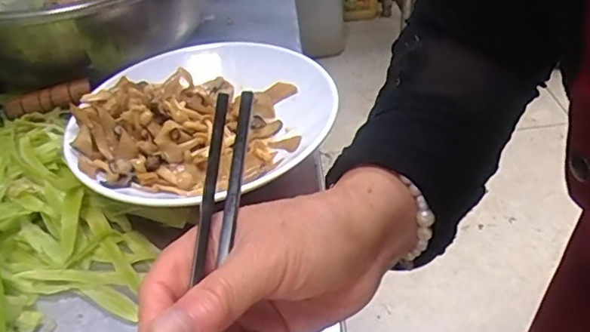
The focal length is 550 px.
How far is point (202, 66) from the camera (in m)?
0.423
